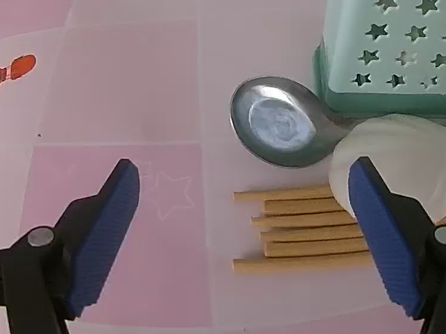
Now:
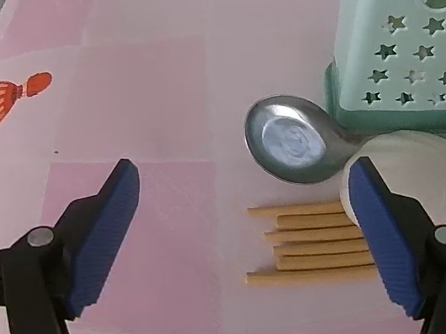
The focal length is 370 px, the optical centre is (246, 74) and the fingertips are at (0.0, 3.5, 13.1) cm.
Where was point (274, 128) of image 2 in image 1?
[261, 110]
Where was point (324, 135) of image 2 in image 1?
[314, 118]
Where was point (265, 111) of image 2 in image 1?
[252, 92]
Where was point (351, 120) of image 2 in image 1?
[341, 103]
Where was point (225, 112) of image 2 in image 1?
[211, 94]
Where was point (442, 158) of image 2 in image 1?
[433, 144]
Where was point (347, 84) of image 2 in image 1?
[336, 65]
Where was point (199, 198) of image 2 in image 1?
[185, 182]
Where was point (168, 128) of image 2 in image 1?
[154, 111]
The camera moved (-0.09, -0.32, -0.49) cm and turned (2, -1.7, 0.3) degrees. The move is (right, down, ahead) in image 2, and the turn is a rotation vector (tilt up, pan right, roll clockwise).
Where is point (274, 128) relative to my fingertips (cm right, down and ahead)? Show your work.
In image 1: (261, 110)
Lens distortion: small
Without the rotation = (261, 110) rotated by (-2, 1.7, -0.3) degrees = (272, 123)
Disparity in y = 123 - 128 = -5 px, too small to triangulate
Depth ≈ 15.7 cm
Right of the camera = (x - centre x) * depth / focal length = (274 - 246) * 15.7 / 370 = 1.2 cm
Down from the camera = (y - centre y) * depth / focal length = (128 - 74) * 15.7 / 370 = 2.3 cm
Offset = (right, down, depth) - fingertips = (1.2, 2.3, 15.7) - (0.0, 3.5, 13.1) = (1.2, -1.2, 2.6) cm
Between the fingers? no
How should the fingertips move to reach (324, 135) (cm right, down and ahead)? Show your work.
In image 1: (314, 118)
Lens distortion: small
Without the rotation = (314, 118) rotated by (-2, 1.7, -0.3) degrees = (326, 131)
Disparity in y = 131 - 135 = -4 px, too small to triangulate
Depth ≈ 16.6 cm
Right of the camera = (x - centre x) * depth / focal length = (324 - 246) * 16.6 / 370 = 3.5 cm
Down from the camera = (y - centre y) * depth / focal length = (135 - 74) * 16.6 / 370 = 2.7 cm
Offset = (right, down, depth) - fingertips = (3.5, 2.7, 16.6) - (0.0, 3.5, 13.1) = (3.5, -0.8, 3.5) cm
Between the fingers? no
